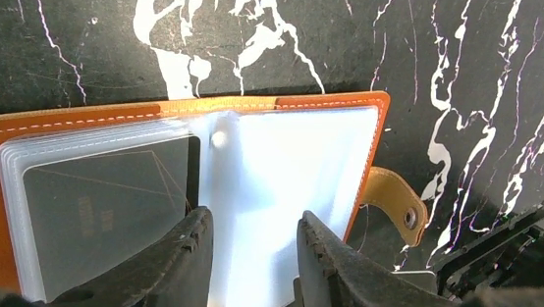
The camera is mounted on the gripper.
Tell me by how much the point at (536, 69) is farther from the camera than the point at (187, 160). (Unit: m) 0.120
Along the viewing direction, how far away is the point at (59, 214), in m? 0.124
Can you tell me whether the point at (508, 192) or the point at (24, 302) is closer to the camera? point at (24, 302)
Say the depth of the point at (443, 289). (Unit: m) 0.339
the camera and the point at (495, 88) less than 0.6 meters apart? Yes
